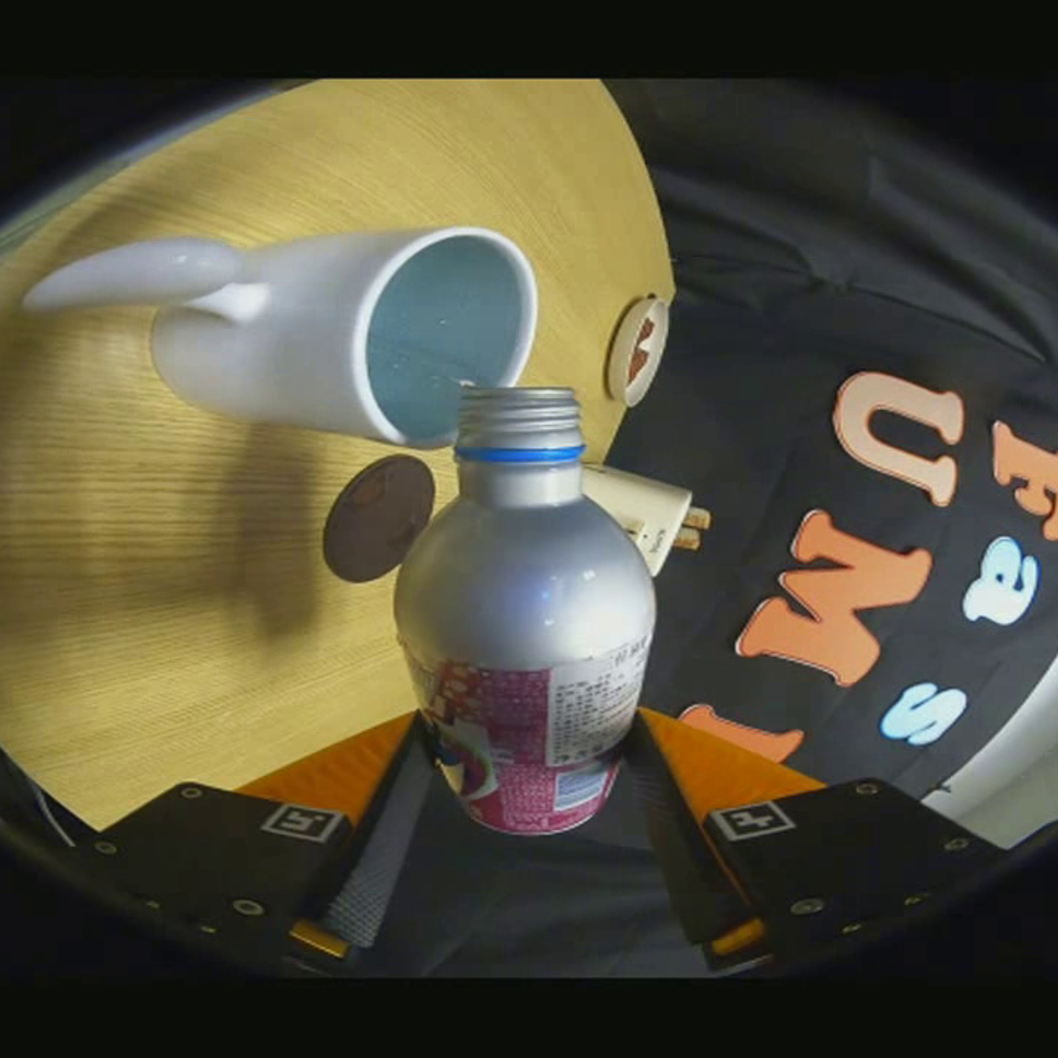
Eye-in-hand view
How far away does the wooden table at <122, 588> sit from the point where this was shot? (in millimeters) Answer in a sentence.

Seen from the camera, the wooden table at <122, 588> lies at a depth of 132 millimeters.

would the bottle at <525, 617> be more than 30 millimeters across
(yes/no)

Yes.

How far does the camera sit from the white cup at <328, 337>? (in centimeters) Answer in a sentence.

The white cup at <328, 337> has a depth from the camera of 8.8 centimeters.

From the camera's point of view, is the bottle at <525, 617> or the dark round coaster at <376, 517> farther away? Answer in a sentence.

Of the dark round coaster at <376, 517> and the bottle at <525, 617>, the one sitting further away is the dark round coaster.

